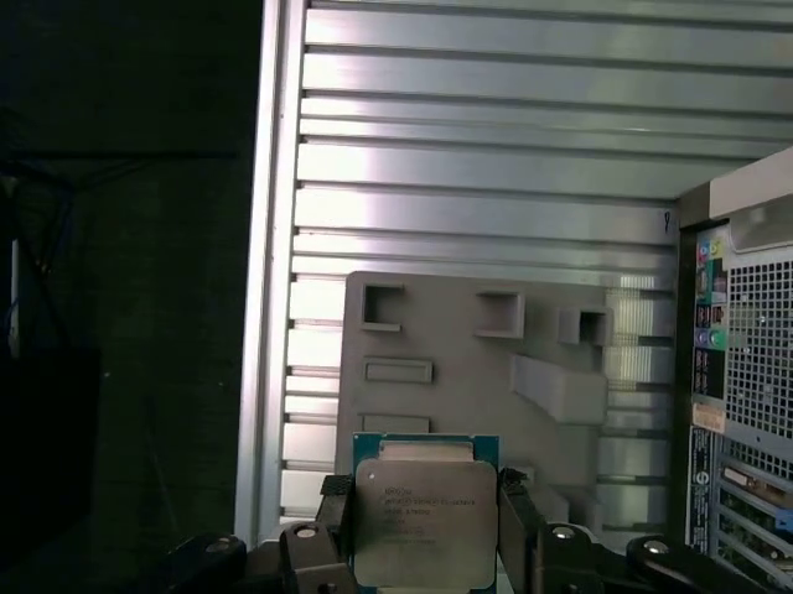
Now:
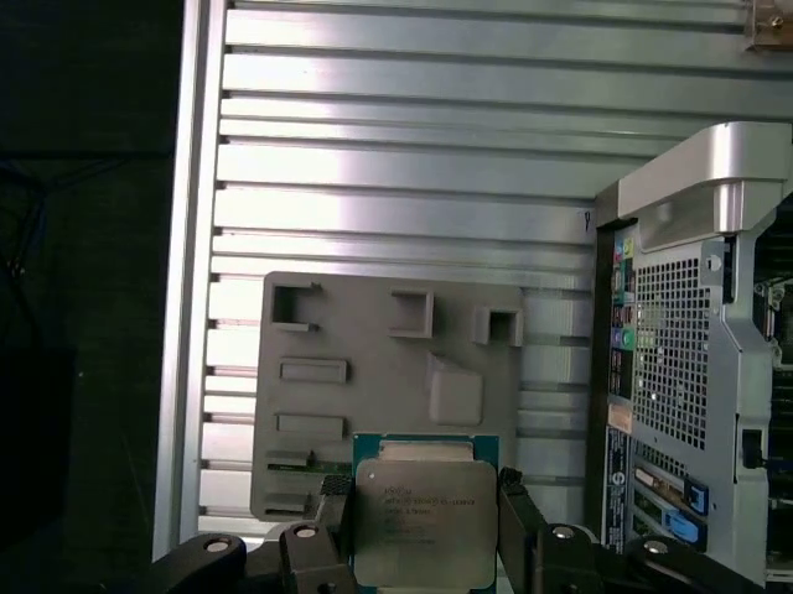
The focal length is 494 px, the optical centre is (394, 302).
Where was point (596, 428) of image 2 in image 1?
[680, 428]
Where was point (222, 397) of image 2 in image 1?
[301, 398]
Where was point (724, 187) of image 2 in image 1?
out of view
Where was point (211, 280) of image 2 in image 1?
[291, 280]
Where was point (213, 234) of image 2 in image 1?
[293, 234]
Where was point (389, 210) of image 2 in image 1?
[471, 211]
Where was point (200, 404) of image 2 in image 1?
[280, 404]
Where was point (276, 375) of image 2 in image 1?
[361, 375]
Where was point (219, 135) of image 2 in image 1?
[299, 135]
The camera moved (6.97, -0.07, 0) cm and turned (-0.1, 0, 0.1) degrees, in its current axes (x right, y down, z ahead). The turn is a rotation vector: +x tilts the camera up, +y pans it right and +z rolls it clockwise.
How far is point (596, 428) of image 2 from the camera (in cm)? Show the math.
In image 1: (680, 428)
Lens distortion: small
Without the rotation = (680, 428) rotated by (0.1, 0, -0.1) degrees = (680, 427)
Shift in x = 680 - 596 = 84 px
Pixels from centre = 680 - 394 = 286 px
Depth = (focal length · move right - pixels from centre · move ahead) / shift = (494 · 6.97 - 286 · 0) / 84 = (3443.18 - 0) / 84 = 3443.18 / 84 = 41.0 cm
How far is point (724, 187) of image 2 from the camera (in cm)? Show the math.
In image 1: out of view, so can't triangulate
Depth by eye ≈ 25.8 cm
